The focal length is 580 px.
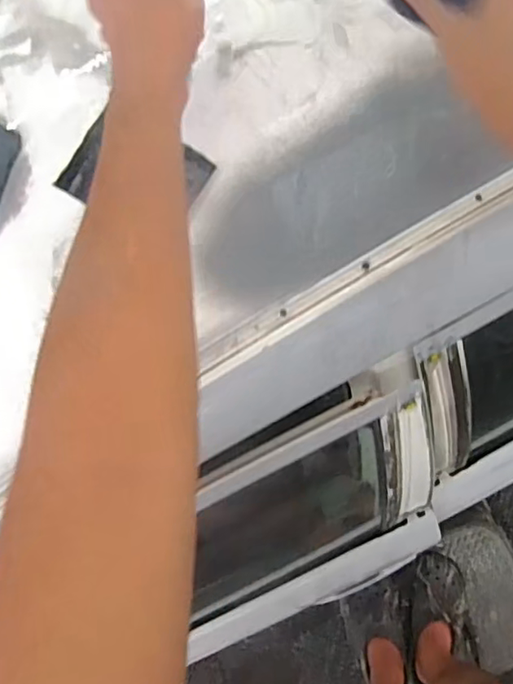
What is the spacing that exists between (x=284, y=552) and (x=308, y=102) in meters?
0.789

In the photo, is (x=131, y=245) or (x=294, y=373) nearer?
(x=131, y=245)

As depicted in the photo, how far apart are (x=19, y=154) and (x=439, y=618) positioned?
1092mm

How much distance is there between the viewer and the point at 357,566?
0.918 m

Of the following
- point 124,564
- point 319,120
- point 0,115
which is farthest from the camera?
point 0,115

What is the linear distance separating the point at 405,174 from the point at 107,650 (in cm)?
42.7

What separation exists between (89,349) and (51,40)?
0.402 m

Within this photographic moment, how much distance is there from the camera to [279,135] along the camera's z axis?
50.9cm

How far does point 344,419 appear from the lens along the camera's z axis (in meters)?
0.546

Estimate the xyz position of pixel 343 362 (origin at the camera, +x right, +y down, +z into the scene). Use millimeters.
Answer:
(84, 21, 530)

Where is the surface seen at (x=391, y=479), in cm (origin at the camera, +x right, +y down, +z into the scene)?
(15.7, 15.6, 63.9)

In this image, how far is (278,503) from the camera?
105.0 cm

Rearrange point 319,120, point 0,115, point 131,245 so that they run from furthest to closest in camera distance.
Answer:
point 0,115 → point 319,120 → point 131,245

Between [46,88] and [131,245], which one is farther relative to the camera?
[46,88]

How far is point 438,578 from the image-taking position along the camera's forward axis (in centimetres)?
116.6

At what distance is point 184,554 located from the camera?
0.265 metres

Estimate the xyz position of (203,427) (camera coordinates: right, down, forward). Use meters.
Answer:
(-0.040, 0.074, 0.505)

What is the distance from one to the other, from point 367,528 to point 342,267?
0.473m

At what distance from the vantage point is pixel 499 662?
1395mm

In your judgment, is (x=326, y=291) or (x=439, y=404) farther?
(x=439, y=404)

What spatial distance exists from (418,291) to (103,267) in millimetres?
296

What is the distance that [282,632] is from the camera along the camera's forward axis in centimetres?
171.6

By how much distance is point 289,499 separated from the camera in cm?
104.6
